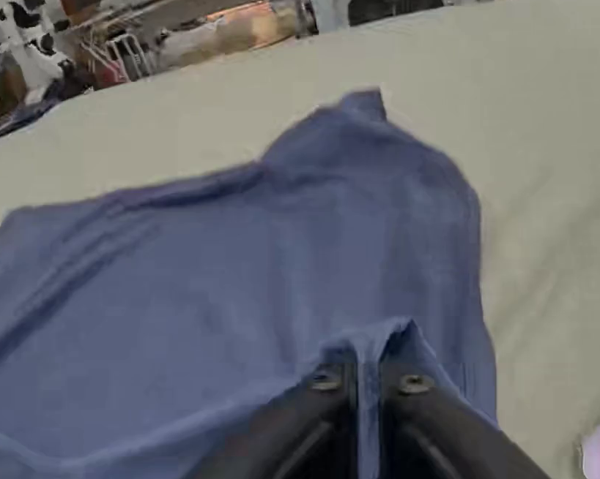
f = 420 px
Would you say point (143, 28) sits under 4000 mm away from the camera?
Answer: Yes.
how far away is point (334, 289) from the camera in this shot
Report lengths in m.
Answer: In camera coordinates, point (334, 289) has a depth of 0.307 m.
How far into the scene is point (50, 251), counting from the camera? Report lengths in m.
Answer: The distance from the camera to point (50, 251) is 0.471 m.
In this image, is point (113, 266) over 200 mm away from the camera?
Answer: Yes.
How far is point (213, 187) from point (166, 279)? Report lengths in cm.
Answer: The segment joining point (213, 187) and point (166, 279) has a length of 12.2 cm.
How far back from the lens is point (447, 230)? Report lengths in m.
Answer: The z-distance from the camera to point (447, 230) is 0.304 m.
